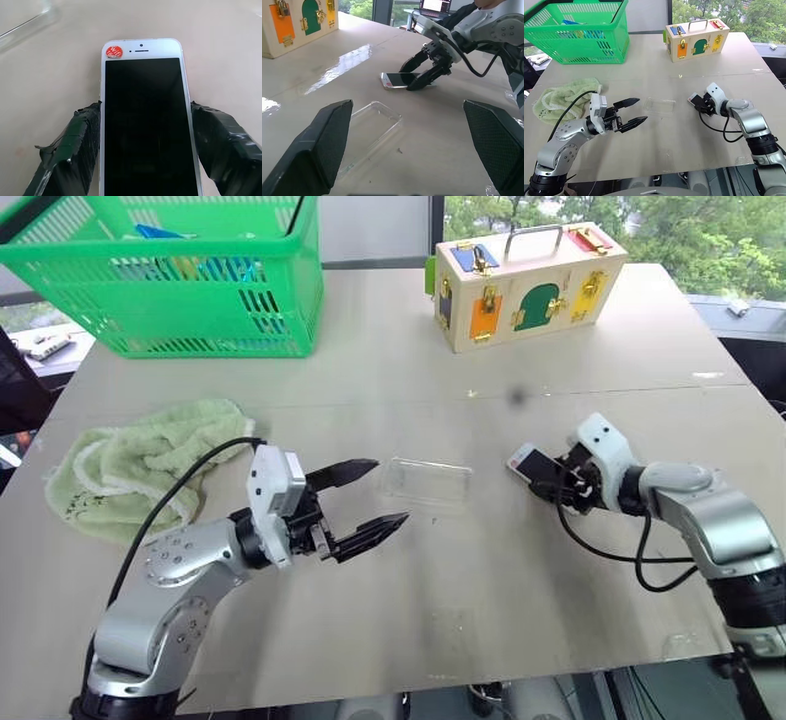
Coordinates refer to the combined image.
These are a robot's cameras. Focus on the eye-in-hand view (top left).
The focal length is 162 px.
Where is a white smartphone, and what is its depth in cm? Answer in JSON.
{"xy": [143, 123], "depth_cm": 9.5}
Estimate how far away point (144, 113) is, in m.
0.10
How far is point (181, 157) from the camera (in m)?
0.09
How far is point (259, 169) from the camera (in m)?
0.05
